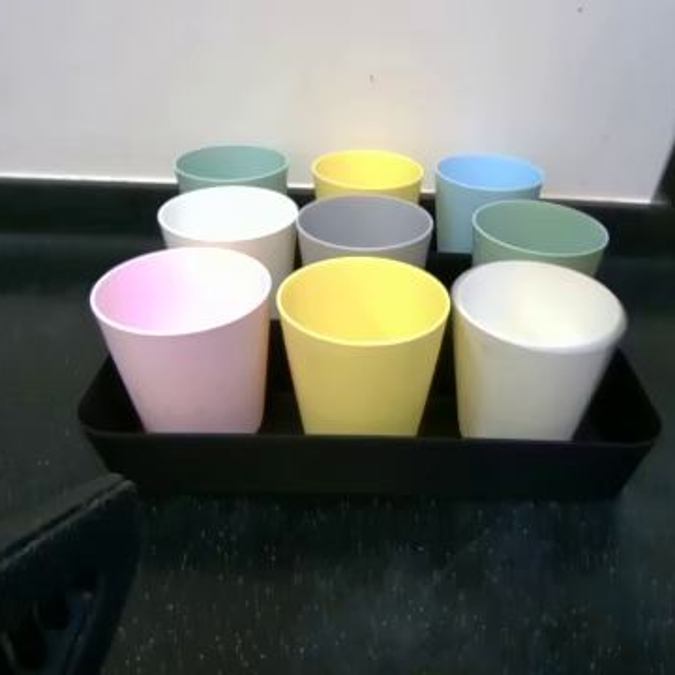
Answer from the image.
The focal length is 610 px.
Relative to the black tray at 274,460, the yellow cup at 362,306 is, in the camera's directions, 3.6 cm to the right, 6.8 cm up and 3.1 cm forward.
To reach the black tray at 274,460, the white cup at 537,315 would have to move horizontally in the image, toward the left.
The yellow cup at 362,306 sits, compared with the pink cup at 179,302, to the right in the photo.
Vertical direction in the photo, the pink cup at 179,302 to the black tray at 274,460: down.
